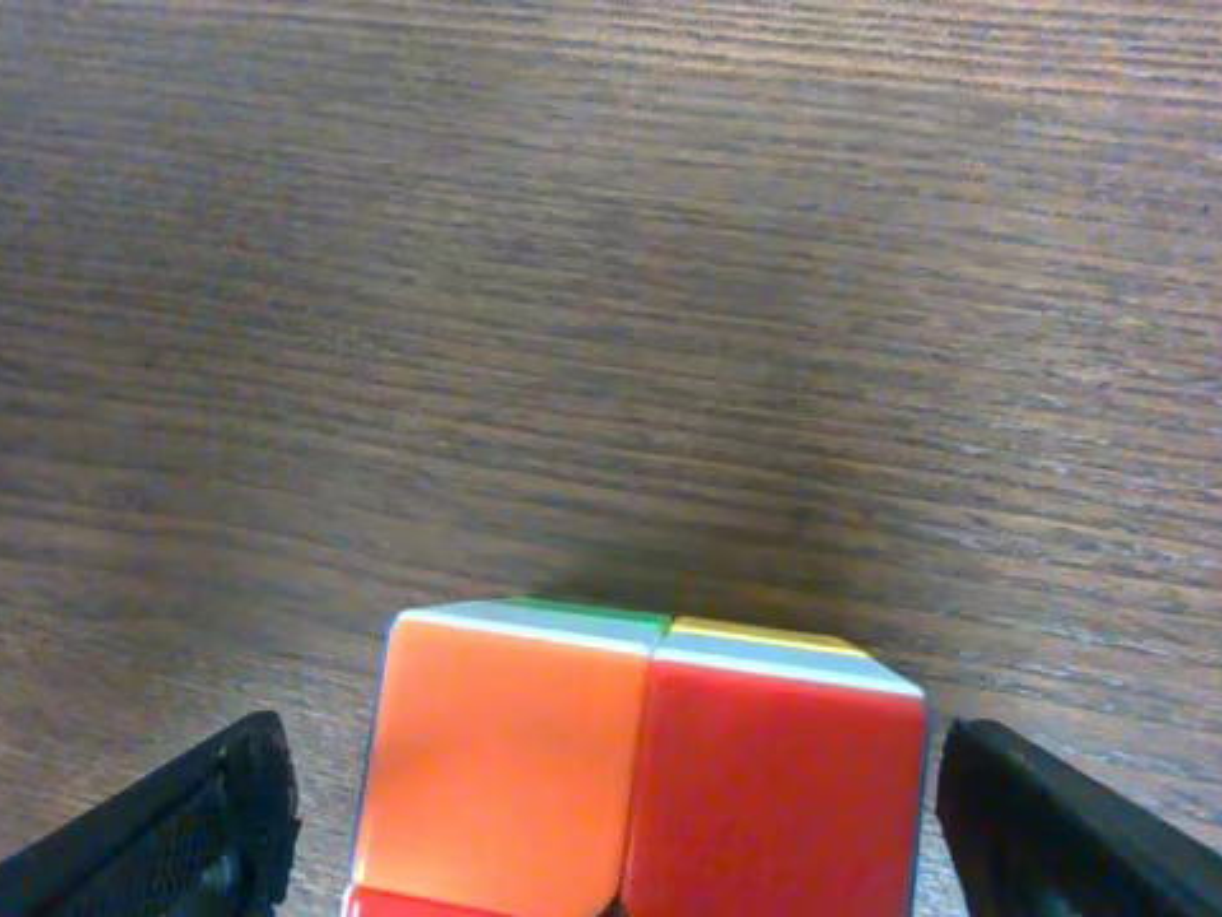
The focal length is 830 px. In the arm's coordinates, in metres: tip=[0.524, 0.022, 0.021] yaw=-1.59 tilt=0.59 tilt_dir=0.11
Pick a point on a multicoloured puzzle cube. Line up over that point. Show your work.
Multicoloured puzzle cube: at (653, 762)
Going straight down, the gripper lands at: (624, 758)
Error right in the picture ≈ 0.004 m
Error up in the picture ≈ 0.004 m
Picture right, in the arm's axes = (cos(yaw), sin(yaw)) = (cos(-1.59), sin(-1.59)) = (-0.019, -1.000)
Picture up, in the arm's axes = (-sin(yaw), cos(yaw)) = (1.000, -0.019)
Move = error right × picture right + error up × picture up = 0.004 × (-0.019, -1.000) + 0.004 × (1.000, -0.019) = (0.004, -0.004) m
Target = tip + move = (0.524, 0.022) + (0.004, -0.004) = (0.528, 0.018) m
Length of the move = √(0.004² + (-0.004)²) = 0.006 m
Already lined up (within 0.02 m)? 0.006 < 0.02, so yes
